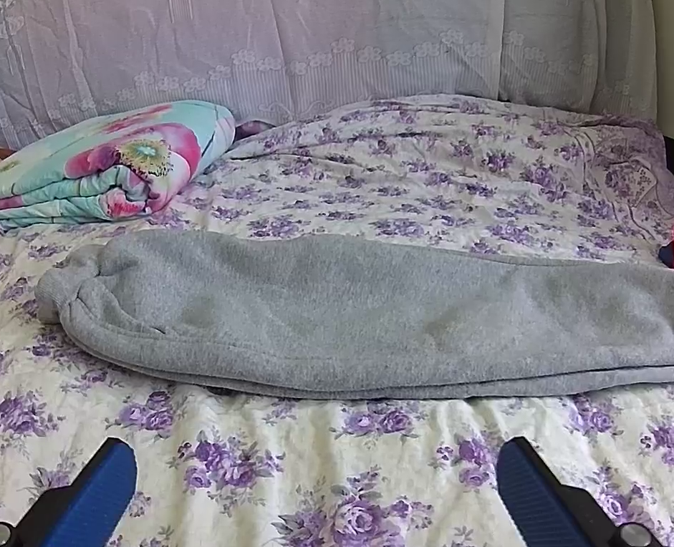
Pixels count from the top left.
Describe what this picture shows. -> A folded grey garment lies across a bed with a purple floral sheet, with a folded turquoise and pink floral blanket behind it and a gripper's two fingers at the bottom edge.
The folded floral quilt @ 106,172: less than 120 cm from camera? (yes/no) -> Yes.
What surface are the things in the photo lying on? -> A bed with a floral sheet
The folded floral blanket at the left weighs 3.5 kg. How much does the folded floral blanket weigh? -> The folded floral blanket weighs 3.5 kg.
Tell me the distance between the camera and point 324,134. Reply in plain English. -> That's 84.1 cm.
Out of point 609,148 and point 69,297, which is closer in? Reply in plain English. -> Point 69,297.
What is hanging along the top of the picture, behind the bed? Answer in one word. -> Curtain
